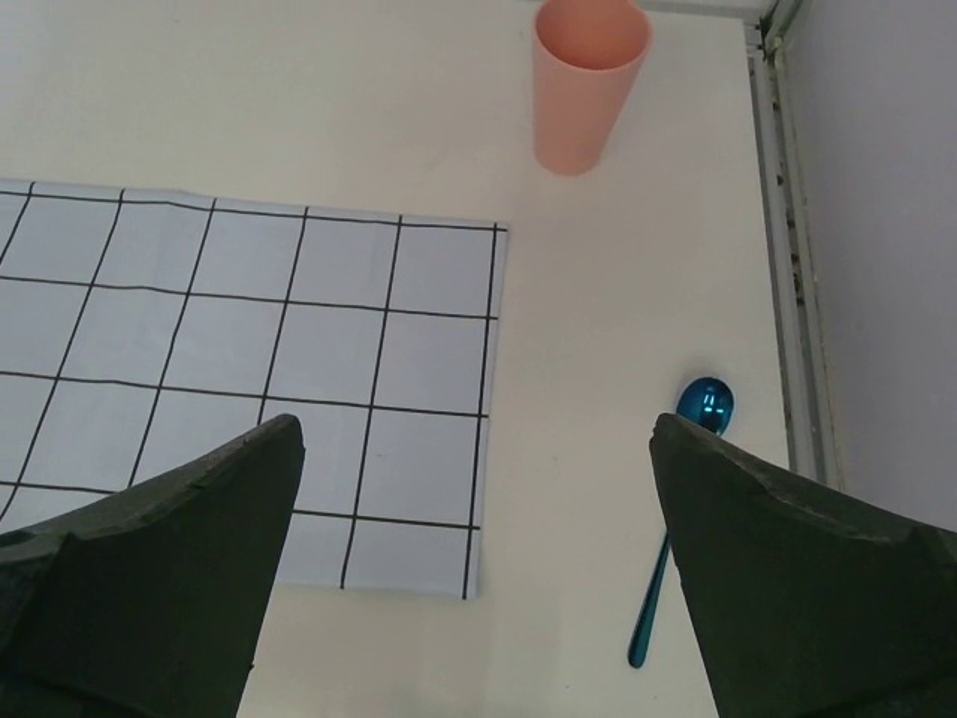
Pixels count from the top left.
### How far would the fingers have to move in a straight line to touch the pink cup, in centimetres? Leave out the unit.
42

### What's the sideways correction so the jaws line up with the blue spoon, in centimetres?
right 17

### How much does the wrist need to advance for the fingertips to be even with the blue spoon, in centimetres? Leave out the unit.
16

